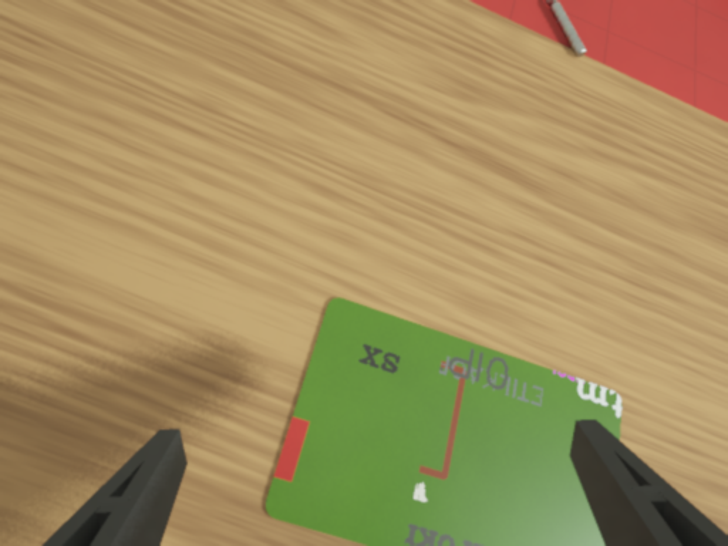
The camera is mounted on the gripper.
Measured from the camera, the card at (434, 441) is 12.8 cm away.
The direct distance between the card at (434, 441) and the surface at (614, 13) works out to 18.7 cm.
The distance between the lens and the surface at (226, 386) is 12.2 cm.
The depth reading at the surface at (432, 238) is 15.1 cm.
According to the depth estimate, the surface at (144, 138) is 14.0 cm from the camera.
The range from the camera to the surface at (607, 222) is 16.9 cm.
